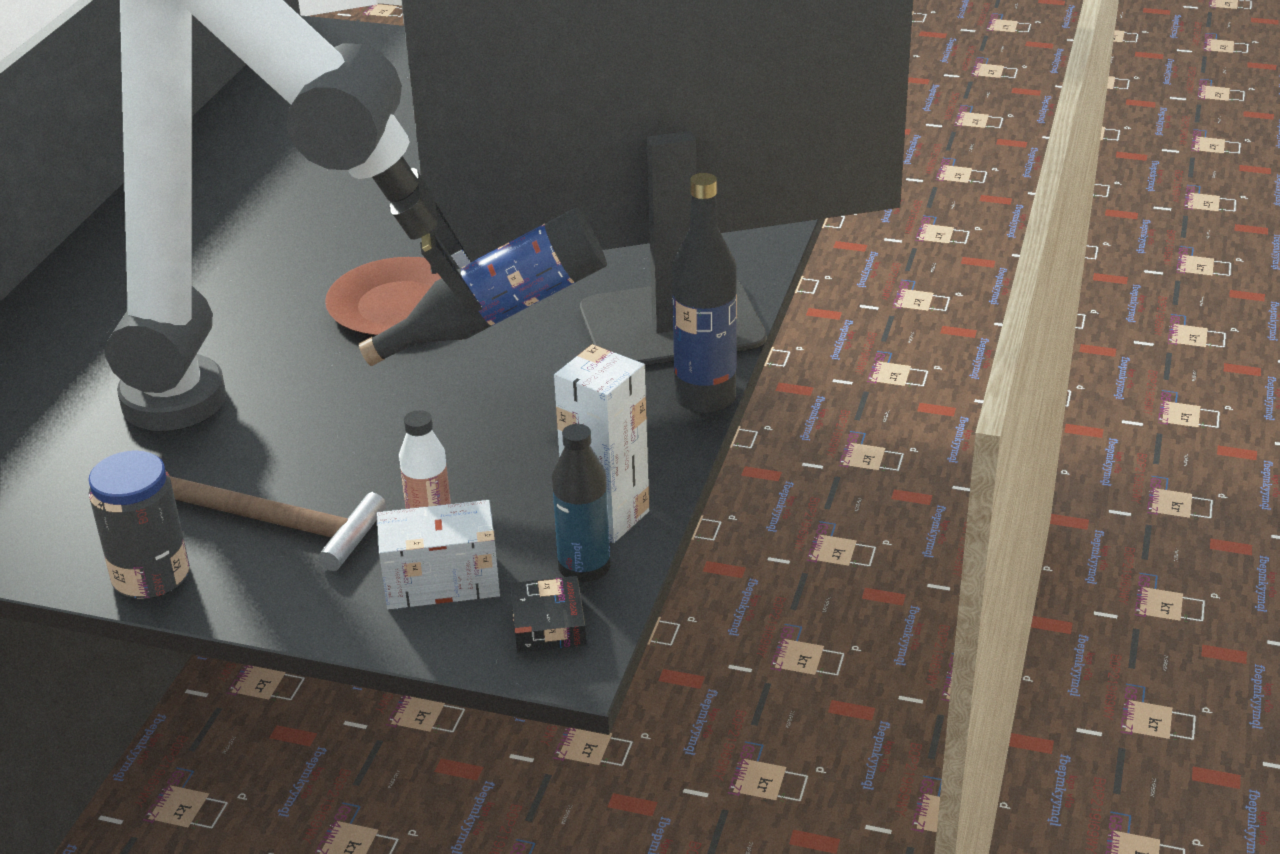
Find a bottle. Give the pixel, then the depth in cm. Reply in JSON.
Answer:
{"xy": [498, 286], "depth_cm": 213.6}

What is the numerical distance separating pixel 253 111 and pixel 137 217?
0.879 meters

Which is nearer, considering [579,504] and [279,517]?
[579,504]

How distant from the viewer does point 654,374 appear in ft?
7.733

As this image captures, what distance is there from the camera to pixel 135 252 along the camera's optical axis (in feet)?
7.114

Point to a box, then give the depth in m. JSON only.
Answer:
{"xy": [548, 614], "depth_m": 1.958}

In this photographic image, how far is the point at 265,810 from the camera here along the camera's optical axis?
9.670ft

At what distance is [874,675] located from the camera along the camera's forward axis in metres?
3.152

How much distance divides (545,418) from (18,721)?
1010mm

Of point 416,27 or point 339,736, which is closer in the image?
point 416,27

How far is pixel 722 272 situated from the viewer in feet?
7.158

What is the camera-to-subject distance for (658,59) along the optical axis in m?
2.219

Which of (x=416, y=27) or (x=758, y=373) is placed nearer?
(x=416, y=27)

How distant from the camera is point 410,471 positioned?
80.39 inches

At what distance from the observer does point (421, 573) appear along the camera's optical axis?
78.42 inches

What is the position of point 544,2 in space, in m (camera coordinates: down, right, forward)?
(-0.485, -0.109, 2.145)

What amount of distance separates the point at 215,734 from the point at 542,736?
0.539 m

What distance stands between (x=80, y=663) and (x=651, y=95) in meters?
1.321

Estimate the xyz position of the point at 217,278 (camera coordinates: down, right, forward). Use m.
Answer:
(-0.203, -0.579, 2.572)
